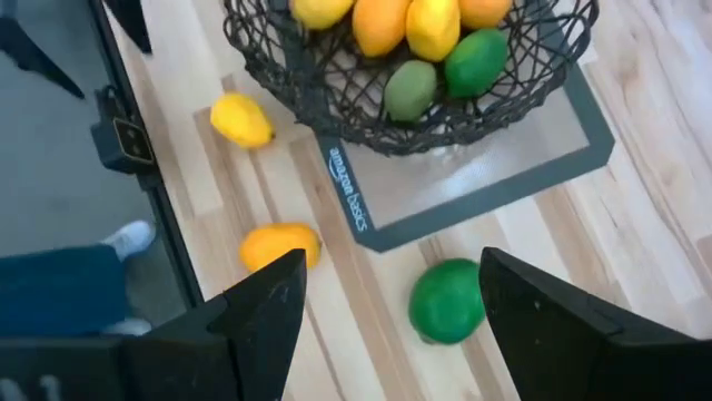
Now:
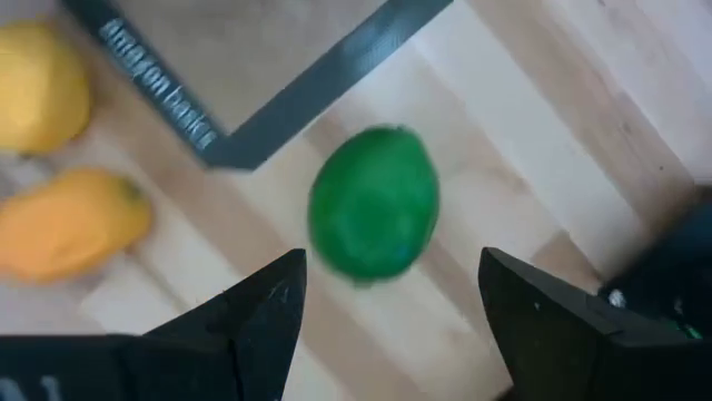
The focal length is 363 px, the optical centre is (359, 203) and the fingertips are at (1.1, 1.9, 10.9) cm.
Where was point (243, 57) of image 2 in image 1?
[397, 189]
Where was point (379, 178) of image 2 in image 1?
[459, 289]
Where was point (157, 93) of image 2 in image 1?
[346, 192]
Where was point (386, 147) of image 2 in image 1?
[467, 273]
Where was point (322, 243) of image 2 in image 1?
[415, 313]
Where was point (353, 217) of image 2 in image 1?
[439, 306]
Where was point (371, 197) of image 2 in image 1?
[452, 298]
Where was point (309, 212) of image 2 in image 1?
[412, 293]
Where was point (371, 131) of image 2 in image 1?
[461, 260]
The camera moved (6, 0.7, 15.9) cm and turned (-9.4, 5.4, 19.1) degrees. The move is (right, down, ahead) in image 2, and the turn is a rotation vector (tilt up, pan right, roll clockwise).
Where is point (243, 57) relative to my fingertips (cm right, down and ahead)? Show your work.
Match in image 1: (397, 189)
Lens distortion: small
With the camera's turn undone = (397, 189) rotated by (9.4, -5.4, -19.1) degrees = (347, 123)
Parallax in x = 347 - 243 = 104 px
Pixels from centre = 347 - 359 = -12 px
Depth = (focal length · move right - pixels from centre · move ahead) / parallax = (363 · 6 - (-12) · 15.9) / 104 = (2178 - (-190.8)) / 104 = 2368.8 / 104 = 22.8 cm
Right of the camera ≈ -7.4 cm
Down from the camera ≈ -9.3 cm
Offset = (right, down, depth) - fingertips = (-7.4, -9.3, 22.8) - (1.1, 1.9, 10.9) = (-8.5, -11.2, 11.9) cm
Would closing now pinch that exact spot? no
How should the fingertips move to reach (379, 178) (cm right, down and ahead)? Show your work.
Match in image 1: (459, 289)
Lens distortion: small
With the camera's turn undone = (459, 289) rotated by (9.4, -5.4, -19.1) degrees = (434, 198)
Parallax in x = 434 - 379 = 55 px
Pixels from centre = 434 - 359 = 75 px
Depth = (focal length · move right - pixels from centre · move ahead) / parallax = (363 · 6 - 75 · 15.9) / 55 = (2178 - 1192.5) / 55 = 985.5 / 55 = 17.9 cm
Right of the camera = (x - centre x) · depth / focal length = (379 - 359) · 17.9 / 363 = 1.0 cm
Down from the camera = (y - centre y) · depth / focal length = (178 - 203) · 17.9 / 363 = -1.2 cm
Offset = (right, down, depth) - fingertips = (1.0, -1.2, 17.9) - (1.1, 1.9, 10.9) = (-0.1, -3.1, 7.0) cm
Would closing now pinch that exact spot? no
